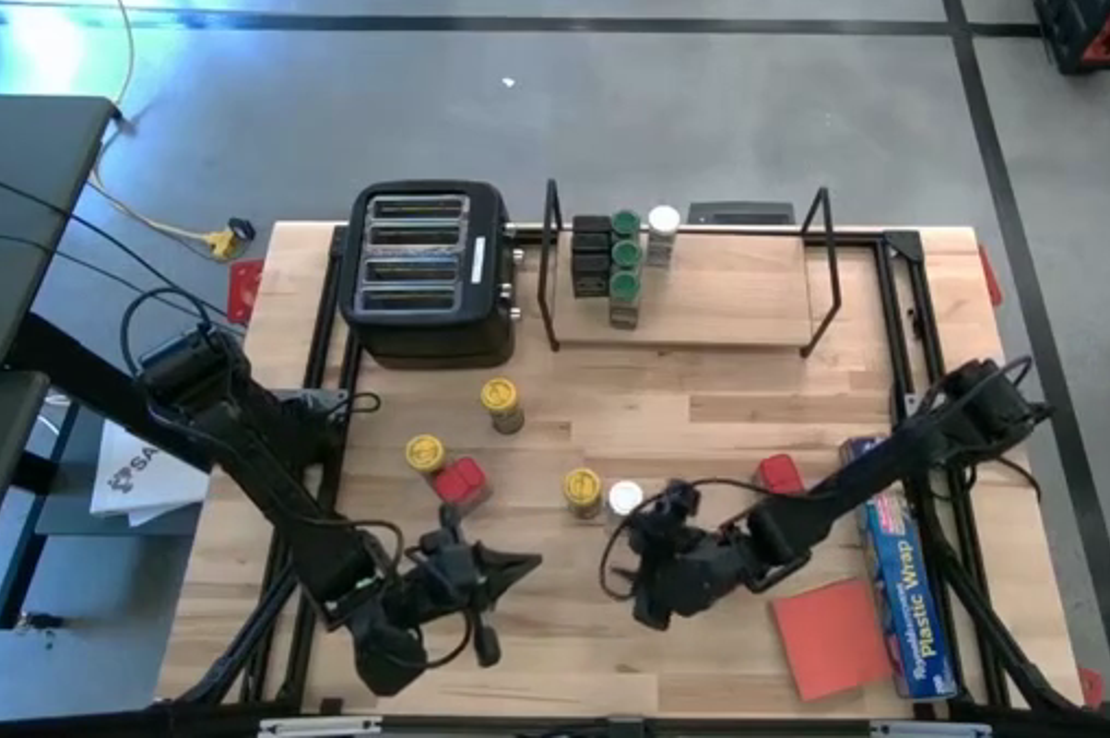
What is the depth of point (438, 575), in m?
0.716
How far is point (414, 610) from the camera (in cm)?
72.9
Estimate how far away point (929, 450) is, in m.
0.655
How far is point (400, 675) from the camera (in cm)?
65.8
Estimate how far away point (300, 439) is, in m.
0.890
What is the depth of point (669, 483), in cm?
88.5
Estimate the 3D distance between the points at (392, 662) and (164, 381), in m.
0.342
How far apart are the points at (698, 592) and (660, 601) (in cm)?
11.7
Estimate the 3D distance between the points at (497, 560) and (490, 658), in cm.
10.6
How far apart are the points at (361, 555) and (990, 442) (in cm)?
63.2
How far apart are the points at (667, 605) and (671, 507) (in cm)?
11.7
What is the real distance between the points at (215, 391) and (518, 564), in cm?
37.4
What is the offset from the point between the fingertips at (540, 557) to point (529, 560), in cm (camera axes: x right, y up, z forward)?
-1.1, 0.1, -1.1
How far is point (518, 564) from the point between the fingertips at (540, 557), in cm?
2.6
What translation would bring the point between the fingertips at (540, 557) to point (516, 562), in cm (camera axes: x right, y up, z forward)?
-2.6, -0.1, -1.4
